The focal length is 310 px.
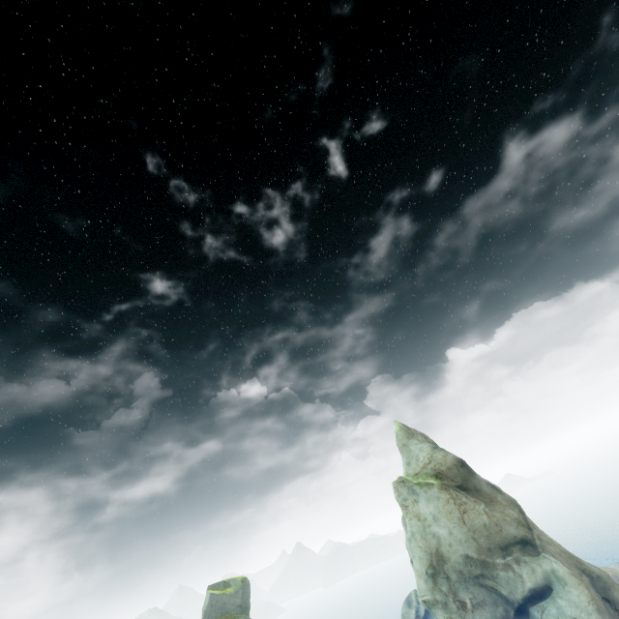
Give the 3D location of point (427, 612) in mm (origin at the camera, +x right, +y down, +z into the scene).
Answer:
(15863, 40596, 41438)

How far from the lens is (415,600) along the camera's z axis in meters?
43.7

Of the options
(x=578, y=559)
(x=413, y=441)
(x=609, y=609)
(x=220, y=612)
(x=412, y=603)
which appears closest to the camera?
(x=609, y=609)

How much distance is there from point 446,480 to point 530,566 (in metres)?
9.15

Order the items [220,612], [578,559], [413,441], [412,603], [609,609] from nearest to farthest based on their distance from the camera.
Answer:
[609,609]
[578,559]
[413,441]
[412,603]
[220,612]

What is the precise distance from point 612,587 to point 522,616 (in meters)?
7.83

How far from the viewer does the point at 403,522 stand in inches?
1533

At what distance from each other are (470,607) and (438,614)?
9.64 feet

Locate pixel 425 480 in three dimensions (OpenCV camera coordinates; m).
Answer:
(13.16, 19.44, 35.25)

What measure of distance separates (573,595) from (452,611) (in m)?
9.95

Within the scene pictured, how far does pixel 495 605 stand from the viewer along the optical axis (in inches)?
1083

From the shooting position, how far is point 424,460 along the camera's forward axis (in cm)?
3688

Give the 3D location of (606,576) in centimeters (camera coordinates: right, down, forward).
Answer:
(2584, 2324, 2689)

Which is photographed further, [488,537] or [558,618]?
[488,537]

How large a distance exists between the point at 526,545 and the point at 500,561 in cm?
329

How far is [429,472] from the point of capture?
3562 centimetres

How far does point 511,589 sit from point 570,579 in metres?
4.76

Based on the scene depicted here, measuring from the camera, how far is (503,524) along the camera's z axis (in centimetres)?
3020

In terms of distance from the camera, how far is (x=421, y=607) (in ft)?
140

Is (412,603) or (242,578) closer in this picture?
(412,603)

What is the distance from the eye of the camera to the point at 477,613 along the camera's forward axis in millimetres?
27516

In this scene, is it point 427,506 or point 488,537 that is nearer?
point 488,537

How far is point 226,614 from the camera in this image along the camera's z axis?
4681cm
